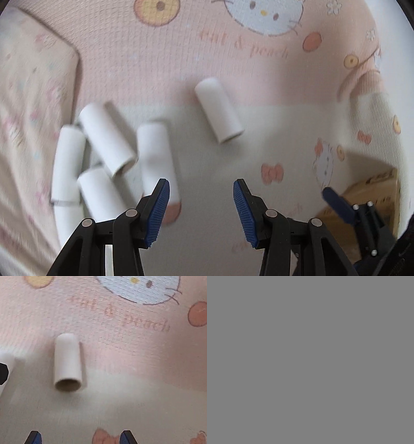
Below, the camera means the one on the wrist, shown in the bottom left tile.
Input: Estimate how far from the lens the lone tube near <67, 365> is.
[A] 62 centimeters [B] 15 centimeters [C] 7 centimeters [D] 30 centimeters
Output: D
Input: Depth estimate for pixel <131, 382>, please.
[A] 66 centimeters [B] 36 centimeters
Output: B
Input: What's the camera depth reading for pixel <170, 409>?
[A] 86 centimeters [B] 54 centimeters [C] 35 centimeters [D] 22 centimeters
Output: C
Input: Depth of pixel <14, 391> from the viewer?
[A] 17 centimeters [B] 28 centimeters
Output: B
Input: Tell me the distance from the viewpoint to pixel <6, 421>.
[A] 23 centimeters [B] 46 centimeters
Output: A
